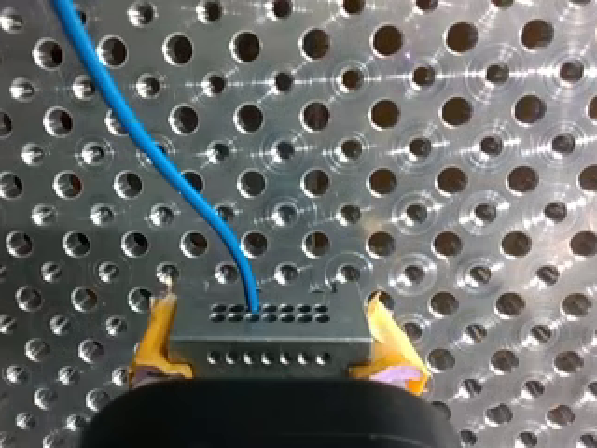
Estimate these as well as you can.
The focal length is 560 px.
Q: Between the grey connector at (x=267, y=327) and pixel (x=396, y=66), how much farther out is the latter?
(A) 0.03 m (B) 0.05 m (C) 0.08 m
A: B
Q: Tell me the distance between pixel (x=465, y=329) and the grey connector at (x=267, y=327).
(A) 0.04 m (B) 0.10 m (C) 0.15 m (D) 0.06 m
A: B
Q: How far do you reckon pixel (x=323, y=275) is from pixel (x=547, y=211)?
(A) 0.04 m (B) 0.07 m
A: B
Q: Depth of pixel (x=159, y=361) from the viewer?
(A) 0.11 m (B) 0.03 m (C) 0.04 m (D) 0.07 m
A: A
Q: Can you measure pixel (x=221, y=167) to pixel (x=263, y=284)?
(A) 0.04 m (B) 0.06 m
A: A
Q: What's the z-distance of pixel (x=465, y=329) from the camera?
(A) 0.13 m (B) 0.19 m
A: B
Q: How far is pixel (x=323, y=275) from where the picture was taken?
(A) 0.37 m (B) 0.26 m (C) 0.18 m (D) 0.52 m
A: C
